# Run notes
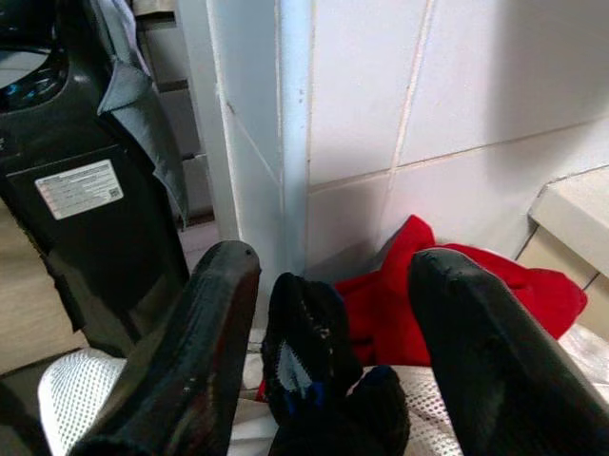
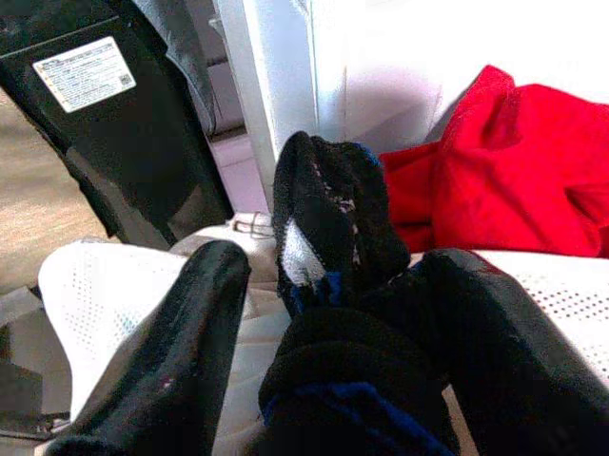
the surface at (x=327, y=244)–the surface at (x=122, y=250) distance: 10.4 centimetres
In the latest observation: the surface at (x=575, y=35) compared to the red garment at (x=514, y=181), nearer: The red garment at (x=514, y=181)
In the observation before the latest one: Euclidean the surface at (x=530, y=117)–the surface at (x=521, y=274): 10.8 centimetres
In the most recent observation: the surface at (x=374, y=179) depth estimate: 12.6 centimetres
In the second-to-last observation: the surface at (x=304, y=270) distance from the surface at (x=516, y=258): 25.7 centimetres
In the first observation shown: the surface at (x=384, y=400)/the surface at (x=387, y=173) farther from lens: The surface at (x=387, y=173)
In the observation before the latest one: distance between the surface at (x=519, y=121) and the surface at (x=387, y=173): 10.1 centimetres
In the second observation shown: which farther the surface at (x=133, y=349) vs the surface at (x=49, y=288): The surface at (x=49, y=288)
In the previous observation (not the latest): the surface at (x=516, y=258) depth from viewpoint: 39.6 centimetres
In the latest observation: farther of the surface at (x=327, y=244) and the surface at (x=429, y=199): The surface at (x=429, y=199)
